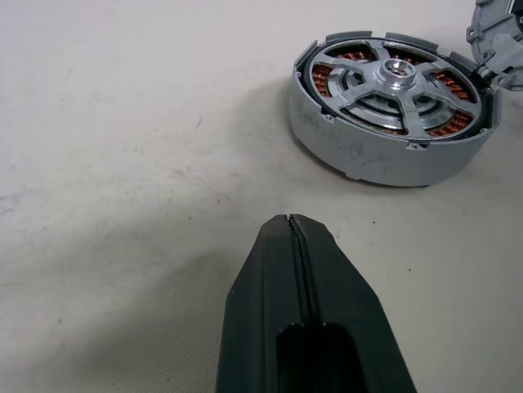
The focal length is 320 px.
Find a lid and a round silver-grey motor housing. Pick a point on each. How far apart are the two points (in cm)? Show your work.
Lid: pixel (494, 34), depth ≈ 14.0 cm
Round silver-grey motor housing: pixel (395, 112), depth ≈ 13.6 cm
Gap across the image ≈ 5.9 cm
Depth gap = 14.0 − 13.6 = 0.4 cm
Straight-line distance = √(gap across the image² + depth gap²) = √(5.9² + 0.4²) = 5.9 cm
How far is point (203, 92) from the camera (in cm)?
17.4
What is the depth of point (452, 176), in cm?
14.0
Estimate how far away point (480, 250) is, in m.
0.118
